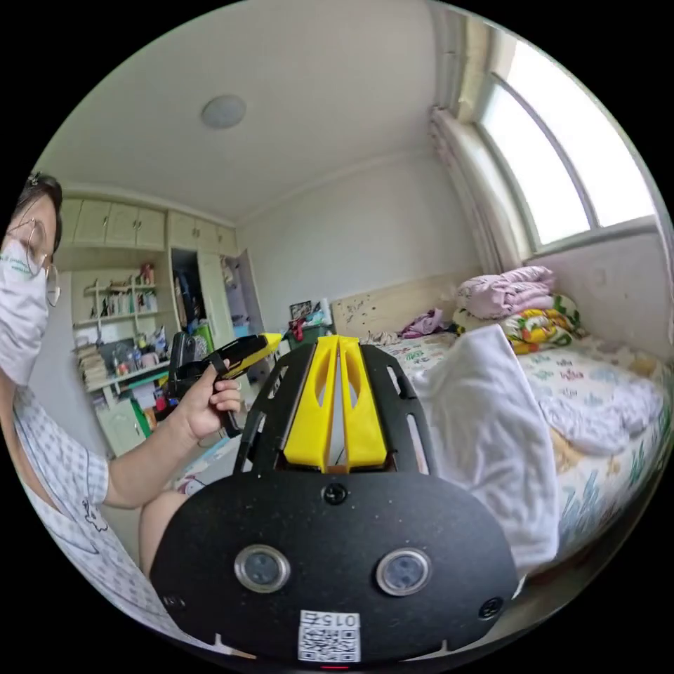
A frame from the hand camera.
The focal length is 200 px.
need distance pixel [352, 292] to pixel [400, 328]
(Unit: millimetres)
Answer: The segment joining pixel [352, 292] and pixel [400, 328] has a length of 726 mm.
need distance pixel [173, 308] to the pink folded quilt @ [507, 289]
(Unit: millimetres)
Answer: The segment joining pixel [173, 308] and the pink folded quilt @ [507, 289] has a length of 2890 mm.
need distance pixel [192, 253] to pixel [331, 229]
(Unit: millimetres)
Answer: The segment joining pixel [192, 253] and pixel [331, 229] has a length of 1845 mm.
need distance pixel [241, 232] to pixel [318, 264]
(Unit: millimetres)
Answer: The segment joining pixel [241, 232] and pixel [318, 264] has a length of 1527 mm.
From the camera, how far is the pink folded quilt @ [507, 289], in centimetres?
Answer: The z-distance from the camera to the pink folded quilt @ [507, 289] is 78.8 cm.
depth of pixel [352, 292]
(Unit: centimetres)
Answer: The distance between the lens and pixel [352, 292] is 239.2 cm.
